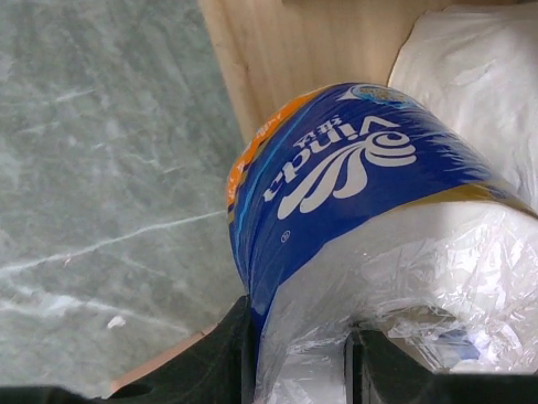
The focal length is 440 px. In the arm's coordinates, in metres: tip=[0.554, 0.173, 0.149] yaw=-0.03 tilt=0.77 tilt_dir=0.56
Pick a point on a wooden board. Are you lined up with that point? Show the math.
Wooden board: pixel (291, 45)
Spot straight below the gripper: (167, 197)
Error right in the picture ~ 0.040 m
Error up in the picture ~ 0.078 m
Picture right, in the arm's axes = (cos(yaw), sin(yaw)) = (cos(-0.03), sin(-0.03)) = (1.000, -0.030)
Picture up, in the arm's axes = (-sin(yaw), cos(yaw)) = (0.030, 1.000)
Move = error right * picture right + error up * picture up = 0.040 * (1.000, -0.030) + 0.078 * (0.030, 1.000) = (0.042, 0.077) m
Goal = tip + move = (0.554, 0.173) + (0.042, 0.077) = (0.596, 0.250) m
Distance to move = sqrt(0.042**2 + 0.077**2) = 0.088 m
Lined up (within 0.02 m)? 0.088 >= 0.02, so no
